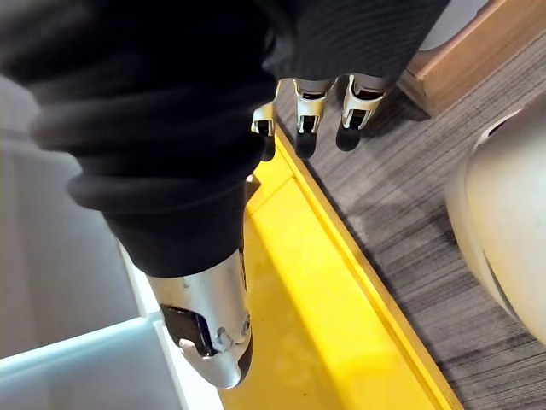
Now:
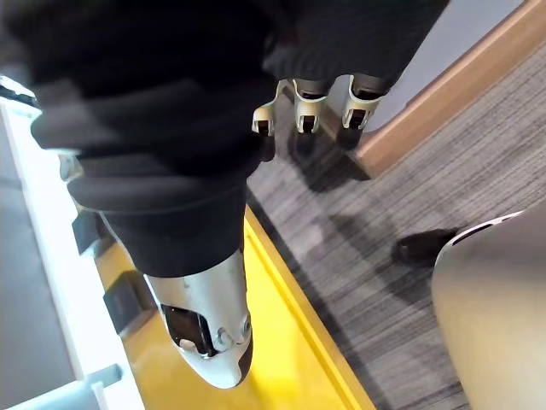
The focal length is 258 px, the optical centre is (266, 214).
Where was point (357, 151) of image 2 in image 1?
[416, 73]
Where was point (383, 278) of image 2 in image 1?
[438, 226]
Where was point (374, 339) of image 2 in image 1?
[425, 289]
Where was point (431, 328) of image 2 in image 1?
hidden
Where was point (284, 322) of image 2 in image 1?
[329, 258]
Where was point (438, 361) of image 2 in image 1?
[496, 313]
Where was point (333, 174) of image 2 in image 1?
[386, 117]
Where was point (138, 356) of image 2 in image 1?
hidden
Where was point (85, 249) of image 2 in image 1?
hidden
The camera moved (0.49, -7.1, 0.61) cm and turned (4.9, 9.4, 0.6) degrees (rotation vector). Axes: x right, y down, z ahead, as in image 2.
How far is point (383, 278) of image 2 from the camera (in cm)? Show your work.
Same point in image 1: (438, 226)
Lens distortion: small
Corrected for the turn = (438, 226) rotated by (-4.9, -9.4, -0.6) degrees = (384, 245)
Parallax in y = 245 − 278 = -33 px
Pixels from centre = 245 − 214 = 31 px
Depth = (focal length × move down − pixels from centre × move ahead) / parallax = (258 × (-7.1) − 31 × 0.61) / (-33) = (-1831.8 − 18.91) / (-33) = -1850.71 / (-33) = 56.1 cm
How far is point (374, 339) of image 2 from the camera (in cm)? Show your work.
Same point in image 1: (425, 289)
Lens distortion: small
Corrected for the turn = (425, 289) rotated by (-4.9, -9.4, -0.6) degrees = (376, 305)
Parallax in y = 305 − 339 = -34 px
Pixels from centre = 305 − 214 = 91 px
Depth = (focal length × move down − pixels from centre × move ahead) / parallax = (258 × (-7.1) − 91 × 0.61) / (-34) = (-1831.8 − 55.51) / (-34) = -1887.31 / (-34) = 55.5 cm
